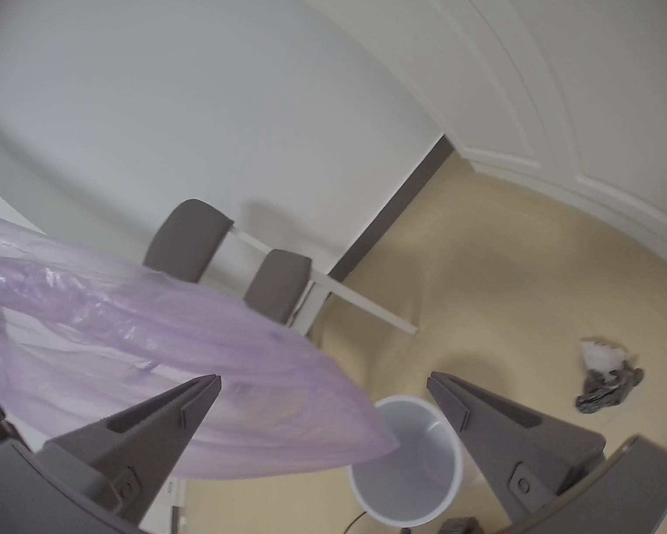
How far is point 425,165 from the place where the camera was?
0.907 meters

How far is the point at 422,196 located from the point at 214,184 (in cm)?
86.6

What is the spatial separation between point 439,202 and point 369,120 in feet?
1.384

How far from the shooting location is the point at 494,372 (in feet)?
1.428

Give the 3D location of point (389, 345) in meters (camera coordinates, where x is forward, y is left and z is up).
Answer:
(0.727, -0.188, -0.261)

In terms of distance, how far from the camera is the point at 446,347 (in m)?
0.567

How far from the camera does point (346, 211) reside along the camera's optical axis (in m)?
0.952

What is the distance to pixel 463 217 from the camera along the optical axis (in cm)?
71.4

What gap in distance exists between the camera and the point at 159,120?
23.79 inches

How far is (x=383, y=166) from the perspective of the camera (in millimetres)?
882

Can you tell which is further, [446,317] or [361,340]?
[361,340]

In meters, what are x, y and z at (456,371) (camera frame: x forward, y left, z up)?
(0.512, -0.317, -0.265)

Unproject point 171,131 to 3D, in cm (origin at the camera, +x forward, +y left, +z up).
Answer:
(63.9, 59.3, 50.4)

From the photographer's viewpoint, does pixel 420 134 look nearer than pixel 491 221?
No

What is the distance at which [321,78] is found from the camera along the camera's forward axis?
66.7cm

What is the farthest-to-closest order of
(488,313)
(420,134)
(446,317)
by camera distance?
(420,134) > (446,317) > (488,313)

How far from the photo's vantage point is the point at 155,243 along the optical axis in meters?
0.619

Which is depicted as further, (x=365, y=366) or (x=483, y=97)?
(x=365, y=366)

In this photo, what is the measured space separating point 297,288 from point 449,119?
2.137ft

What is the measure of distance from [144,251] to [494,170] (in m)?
1.397

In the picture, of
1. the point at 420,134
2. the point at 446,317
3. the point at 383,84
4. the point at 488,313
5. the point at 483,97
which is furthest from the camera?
the point at 420,134

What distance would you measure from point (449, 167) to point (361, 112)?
440mm

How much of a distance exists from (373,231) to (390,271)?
0.743 feet
